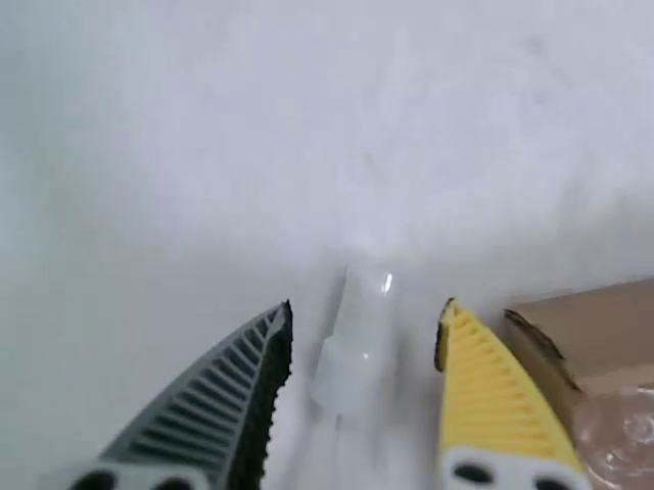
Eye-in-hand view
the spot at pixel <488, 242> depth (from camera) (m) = 0.160
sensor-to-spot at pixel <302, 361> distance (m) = 0.175
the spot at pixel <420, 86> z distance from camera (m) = 0.158
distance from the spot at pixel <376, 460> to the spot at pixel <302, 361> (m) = 0.046
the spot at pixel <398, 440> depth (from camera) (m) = 0.174
